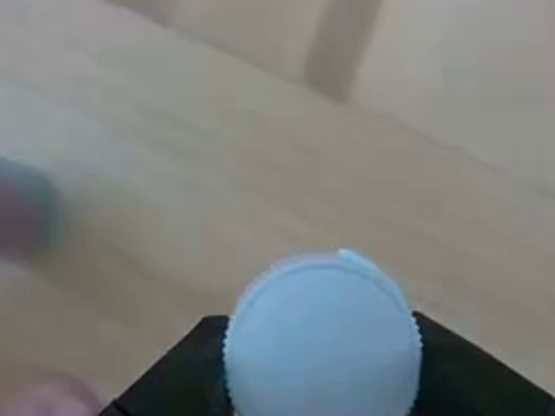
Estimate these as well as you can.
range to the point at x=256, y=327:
3.5 in
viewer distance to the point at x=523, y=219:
6.7 in
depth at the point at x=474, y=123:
8.5 in
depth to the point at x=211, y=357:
3.5 in
